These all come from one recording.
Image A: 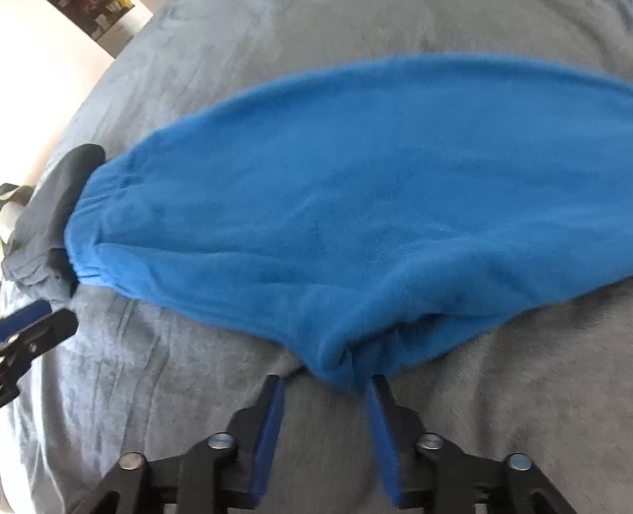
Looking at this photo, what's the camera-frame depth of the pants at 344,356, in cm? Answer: 11.7 centimeters
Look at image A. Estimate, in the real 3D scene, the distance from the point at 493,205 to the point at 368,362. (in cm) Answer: 8.9 centimeters
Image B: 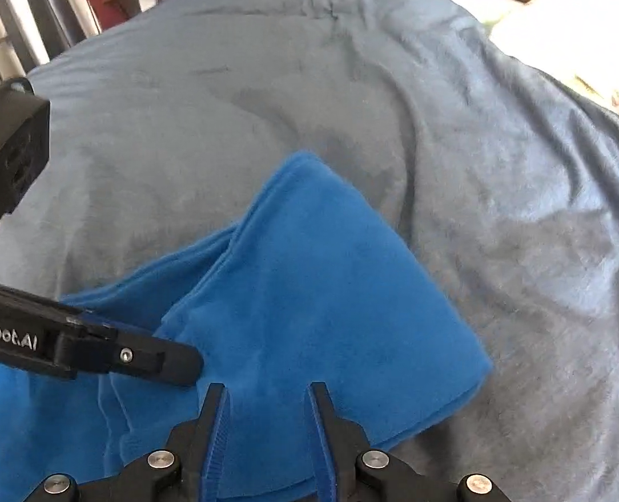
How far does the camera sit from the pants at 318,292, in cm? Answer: 13.1 centimeters
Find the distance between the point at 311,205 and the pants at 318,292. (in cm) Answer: 4.0 centimeters
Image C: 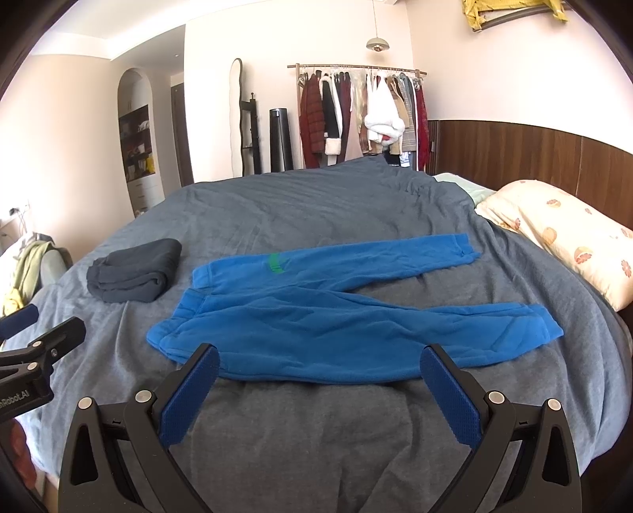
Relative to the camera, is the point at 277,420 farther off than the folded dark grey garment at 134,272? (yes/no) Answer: no
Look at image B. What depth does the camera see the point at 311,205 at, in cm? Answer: 15.0 centimeters
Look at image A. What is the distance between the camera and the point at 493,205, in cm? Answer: 12.1 centimeters
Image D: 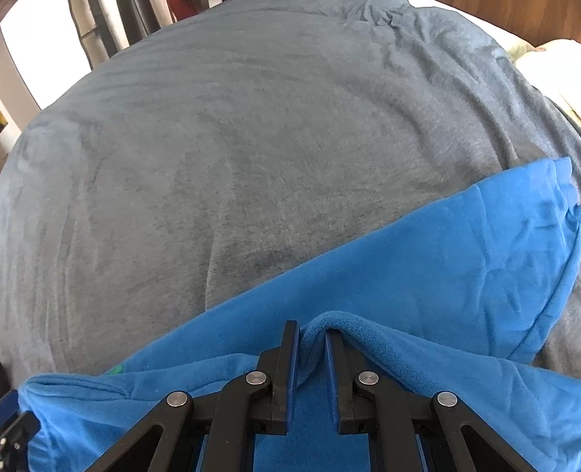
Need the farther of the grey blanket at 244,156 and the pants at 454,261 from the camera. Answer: the grey blanket
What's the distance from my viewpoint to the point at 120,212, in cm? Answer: 22.3 centimeters
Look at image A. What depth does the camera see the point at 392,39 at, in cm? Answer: 20.4 centimeters
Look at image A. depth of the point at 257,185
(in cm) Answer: 17.1 centimeters
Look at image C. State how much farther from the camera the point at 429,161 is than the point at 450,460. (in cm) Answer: 146.5 centimeters
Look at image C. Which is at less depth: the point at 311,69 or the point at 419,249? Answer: the point at 419,249
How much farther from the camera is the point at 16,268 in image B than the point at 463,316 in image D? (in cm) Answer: 9.1 centimeters
